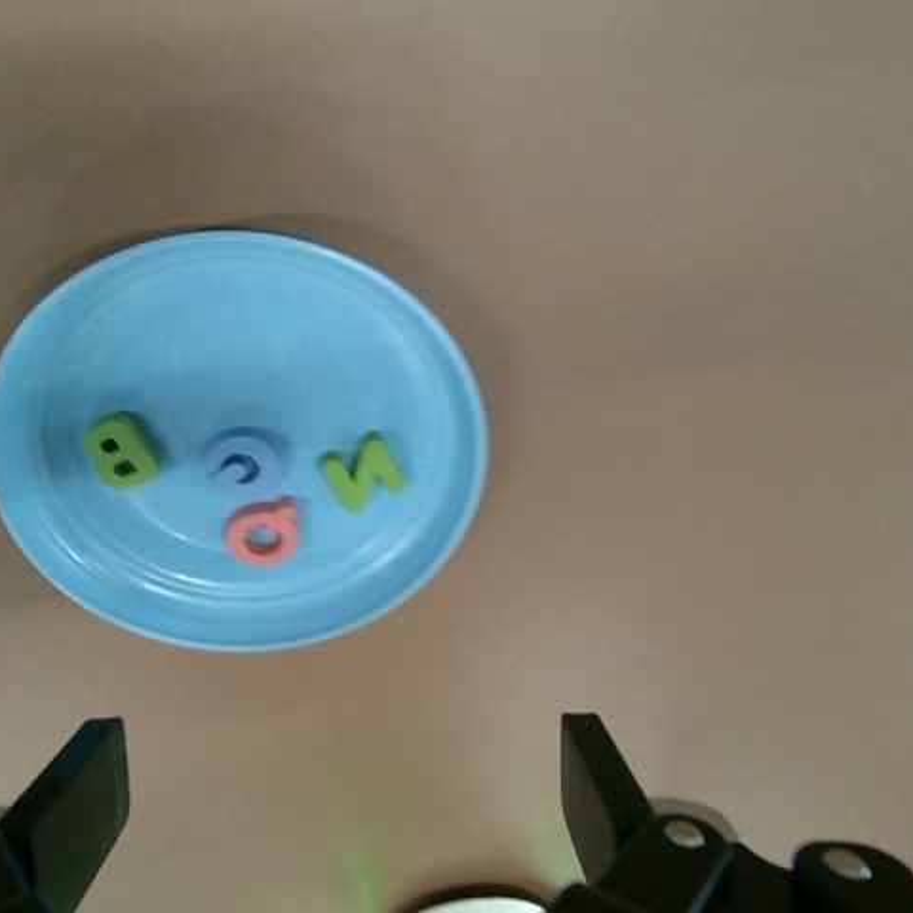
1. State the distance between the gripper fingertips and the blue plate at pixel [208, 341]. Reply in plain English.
The blue plate is located 17.4 cm from the end effector's fingertips.
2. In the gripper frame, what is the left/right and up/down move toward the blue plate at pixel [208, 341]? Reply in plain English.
The alignment correction needed for the blue plate at pixel [208, 341] in the tool frame is 6.0 cm left and 9.1 cm up.
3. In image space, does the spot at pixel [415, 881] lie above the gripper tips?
No.
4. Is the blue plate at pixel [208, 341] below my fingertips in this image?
No.
